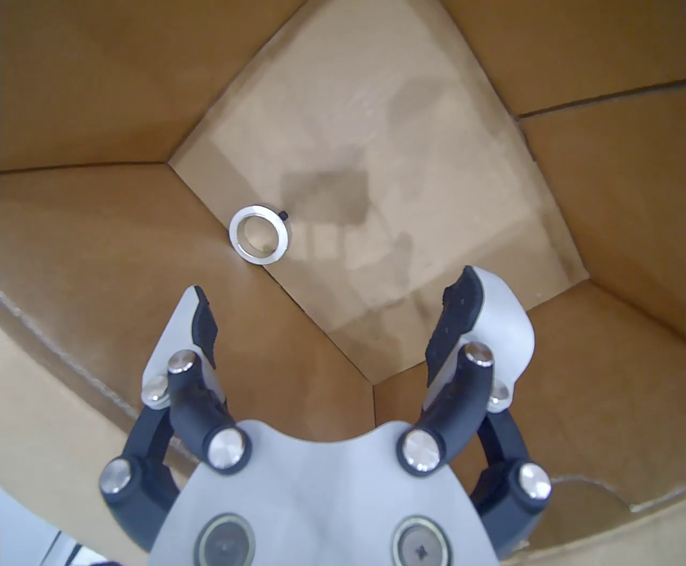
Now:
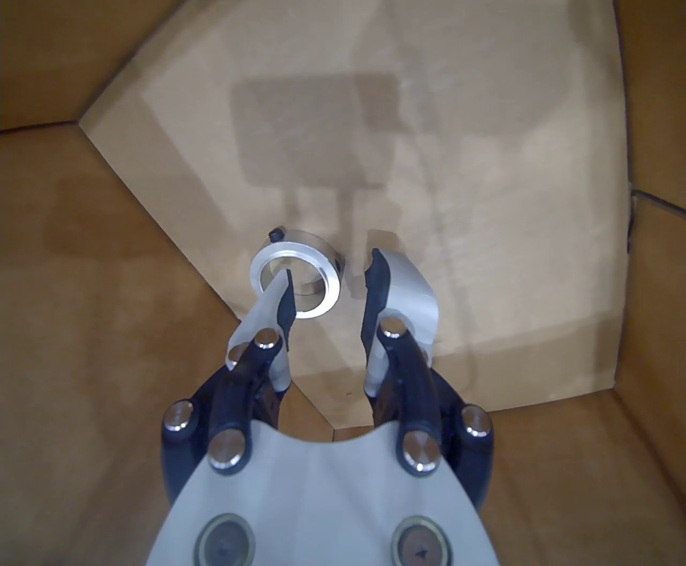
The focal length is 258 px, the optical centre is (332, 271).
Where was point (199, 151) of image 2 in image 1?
[246, 164]
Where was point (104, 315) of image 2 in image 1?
[201, 264]
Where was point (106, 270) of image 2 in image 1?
[198, 241]
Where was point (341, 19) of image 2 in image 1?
[315, 74]
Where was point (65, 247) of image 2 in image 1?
[175, 225]
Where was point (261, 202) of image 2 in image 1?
[287, 187]
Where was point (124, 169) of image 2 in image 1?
[199, 186]
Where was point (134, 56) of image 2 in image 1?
[204, 116]
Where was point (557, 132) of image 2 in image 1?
[448, 99]
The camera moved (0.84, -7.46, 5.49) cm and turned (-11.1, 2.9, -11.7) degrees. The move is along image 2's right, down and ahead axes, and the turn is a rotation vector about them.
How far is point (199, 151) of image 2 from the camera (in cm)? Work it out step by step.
Same point in image 1: (246, 164)
Lens distortion: small
With the camera's turn undone = (246, 164) rotated by (11.1, -2.9, 11.7) degrees = (253, 77)
Shift in y = 77 - 151 = -74 px
Pixels from centre = 77 - 271 = -194 px
Depth = (focal length * move down - pixels from centre * move ahead) / shift = (258 * (-7.46) - (-194) * 5.49) / (-74) = (-1924.68 - (-1065.06)) / (-74) = -859.62 / (-74) = 11.6 cm
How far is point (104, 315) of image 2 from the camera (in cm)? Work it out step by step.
Same point in image 1: (201, 264)
Lens distortion: too large to triangulate
Estimated depth ≈ 10.7 cm
